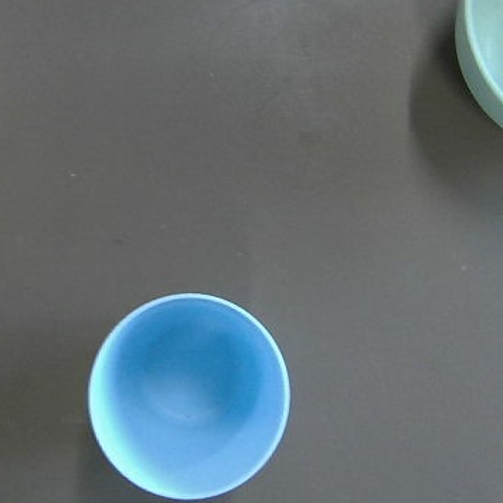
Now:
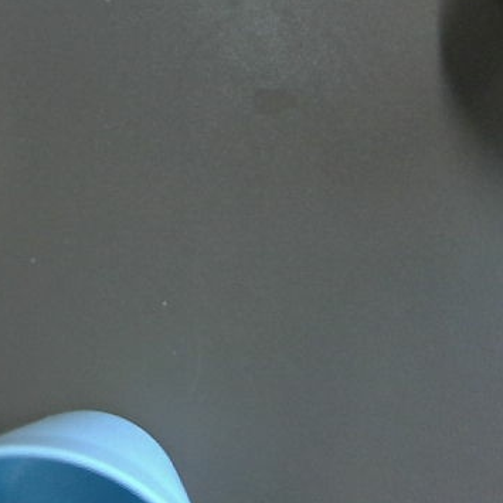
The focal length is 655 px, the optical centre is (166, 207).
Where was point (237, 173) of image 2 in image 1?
[285, 180]
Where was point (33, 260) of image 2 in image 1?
[164, 225]
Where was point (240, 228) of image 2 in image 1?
[286, 212]
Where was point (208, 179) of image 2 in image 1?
[269, 183]
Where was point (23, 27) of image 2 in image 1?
[162, 89]
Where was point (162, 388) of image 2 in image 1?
[237, 302]
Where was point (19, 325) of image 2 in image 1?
[155, 262]
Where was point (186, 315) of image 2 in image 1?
[253, 261]
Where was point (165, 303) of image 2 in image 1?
[241, 254]
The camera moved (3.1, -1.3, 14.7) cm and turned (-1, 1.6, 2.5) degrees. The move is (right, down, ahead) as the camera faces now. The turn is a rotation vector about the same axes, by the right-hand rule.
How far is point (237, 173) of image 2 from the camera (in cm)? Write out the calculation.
In image 1: (285, 180)
Lens distortion: small
Corrected for the turn = (285, 180) rotated by (1, -1.6, -2.5) degrees = (265, 164)
Parallax in x = 265 - 237 = 28 px
Pixels from centre = 265 - 166 = 99 px
Depth = (focal length * move right - pixels from centre * move ahead) / parallax = (655 * 3.1 - 99 * 14.7) / 28 = (2030.5 - 1455.3) / 28 = 575.2 / 28 = 20.5 cm
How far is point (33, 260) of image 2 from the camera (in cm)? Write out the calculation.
In image 1: (164, 225)
Lens distortion: small
Corrected for the turn = (164, 225) rotated by (1, -1.6, -2.5) degrees = (146, 214)
Parallax in x = 146 - 33 = 113 px
Pixels from centre = 146 - 166 = -20 px
Depth = (focal length * move right - pixels from centre * move ahead) / parallax = (655 * 3.1 - (-20) * 14.7) / 113 = (2030.5 - (-294)) / 113 = 2324.5 / 113 = 20.6 cm
